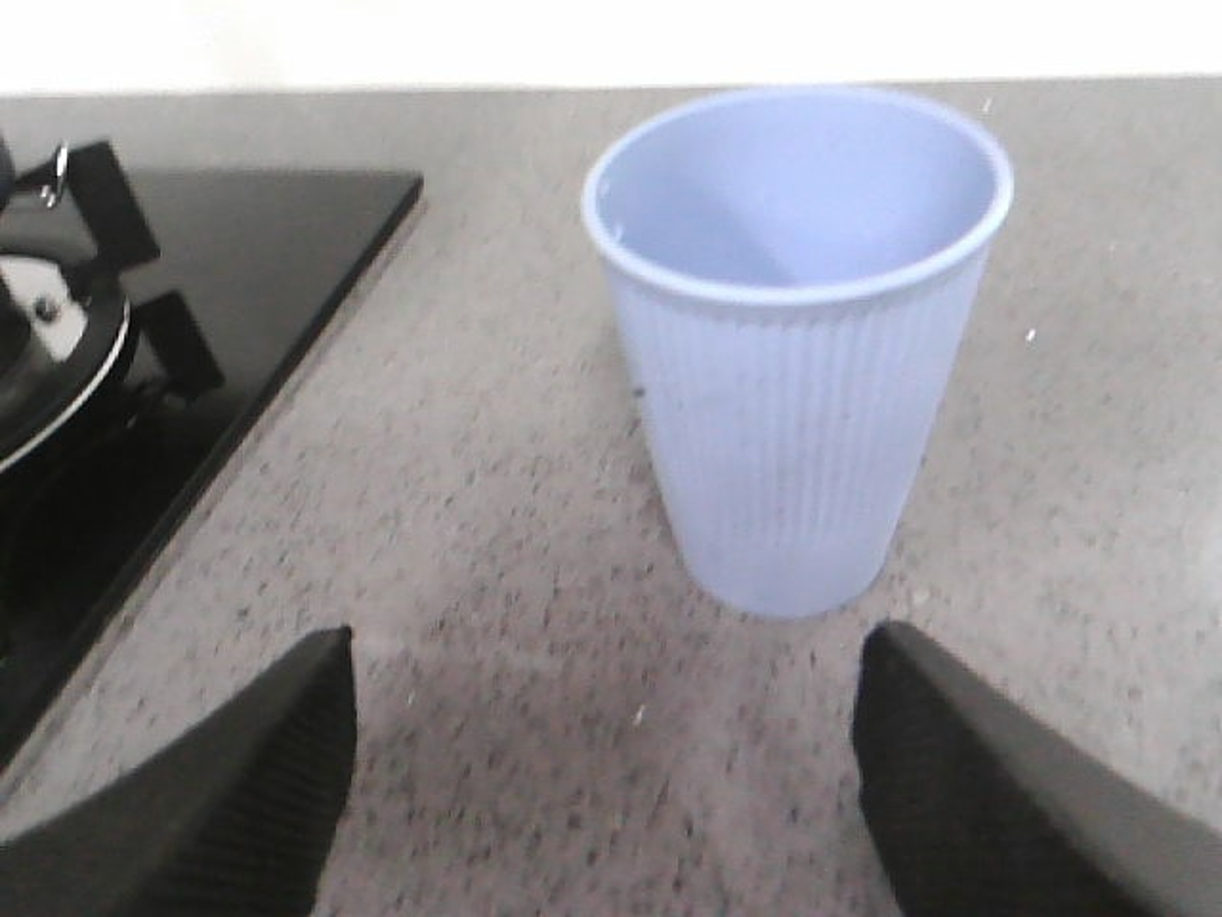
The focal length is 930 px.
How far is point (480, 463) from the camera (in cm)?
29.2
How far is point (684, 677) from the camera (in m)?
0.227
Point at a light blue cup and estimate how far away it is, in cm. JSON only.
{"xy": [791, 237], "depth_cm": 22.6}
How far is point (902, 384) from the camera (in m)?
0.176
